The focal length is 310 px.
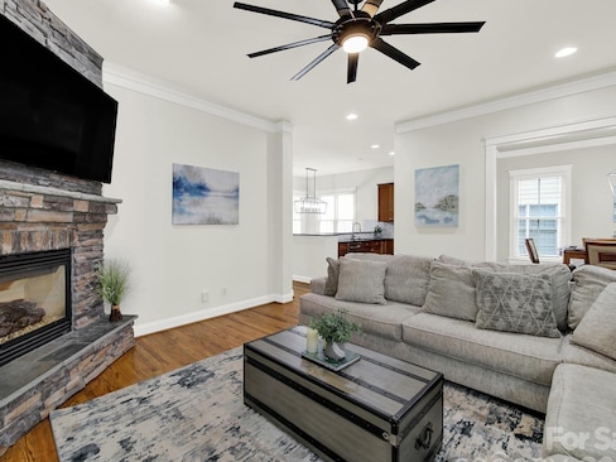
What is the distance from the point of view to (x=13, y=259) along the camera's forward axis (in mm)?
1959

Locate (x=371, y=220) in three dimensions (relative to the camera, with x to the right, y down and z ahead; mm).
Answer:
(1649, -291, 8776)

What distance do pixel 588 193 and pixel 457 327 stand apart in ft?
16.8

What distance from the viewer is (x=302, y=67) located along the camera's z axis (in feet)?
10.4

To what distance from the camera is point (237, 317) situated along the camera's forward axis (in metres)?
4.05

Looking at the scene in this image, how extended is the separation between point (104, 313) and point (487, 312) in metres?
3.33

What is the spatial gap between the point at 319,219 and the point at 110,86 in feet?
24.1

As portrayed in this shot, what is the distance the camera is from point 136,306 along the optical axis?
321 cm

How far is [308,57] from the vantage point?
2974 mm

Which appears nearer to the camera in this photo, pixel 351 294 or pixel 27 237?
pixel 27 237

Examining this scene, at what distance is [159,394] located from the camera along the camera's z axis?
7.12ft

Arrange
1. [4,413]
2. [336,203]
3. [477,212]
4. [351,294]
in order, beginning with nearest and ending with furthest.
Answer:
[4,413] < [351,294] < [477,212] < [336,203]

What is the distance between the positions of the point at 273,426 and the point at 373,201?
24.1ft

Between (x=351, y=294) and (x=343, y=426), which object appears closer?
(x=343, y=426)

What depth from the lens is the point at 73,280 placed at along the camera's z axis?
8.16 feet

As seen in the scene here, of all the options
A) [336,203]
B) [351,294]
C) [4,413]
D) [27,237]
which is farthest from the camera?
[336,203]

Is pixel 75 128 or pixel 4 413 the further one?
pixel 75 128

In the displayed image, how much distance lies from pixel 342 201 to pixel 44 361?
8.20 metres

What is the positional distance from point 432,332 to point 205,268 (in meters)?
2.70

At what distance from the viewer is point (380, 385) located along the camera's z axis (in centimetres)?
163

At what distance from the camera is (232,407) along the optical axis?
81.3 inches

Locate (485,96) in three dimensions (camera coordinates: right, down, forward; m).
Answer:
(2.11, -1.63, 4.10)

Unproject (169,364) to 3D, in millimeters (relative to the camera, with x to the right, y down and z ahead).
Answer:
(-1241, 1184, 2661)
